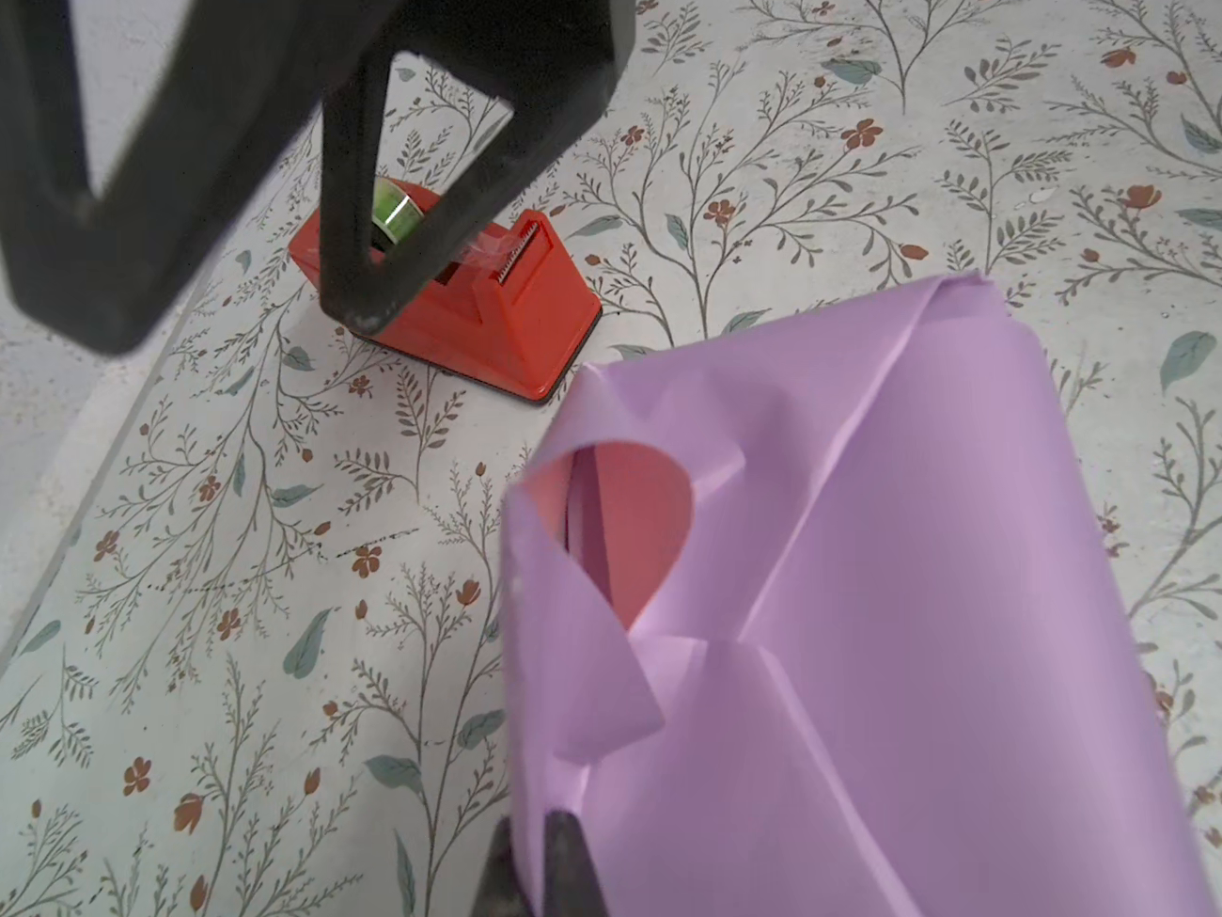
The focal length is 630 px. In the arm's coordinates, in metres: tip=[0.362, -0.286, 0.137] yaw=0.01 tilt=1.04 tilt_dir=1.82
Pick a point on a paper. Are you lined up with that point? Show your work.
Paper: pixel (867, 613)
Going straight down, the gripper lands at: (710, 859)
Offset right in the image ≈ 0.050 m
Offset up in the image ≈ 0.029 m
Image right, in the arm's axes = (cos(yaw), sin(yaw)) = (cos(0.01), sin(0.01)) = (1.000, 0.010)
Image up, in the arm's axes = (-sin(yaw), cos(yaw)) = (-0.010, 1.000)
Move = offset right * image right + offset up * image up = 0.050 * (1.000, 0.010) + 0.029 * (-0.010, 1.000) = (0.050, 0.030) m
New position = tip + move = (0.362, -0.286) + (0.050, 0.030) = (0.412, -0.256) m
Distance to move = sqrt(0.050^2 + 0.030^2) = 0.058 m
Lined up (within 0.02 m)? 0.058 >= 0.02, so no
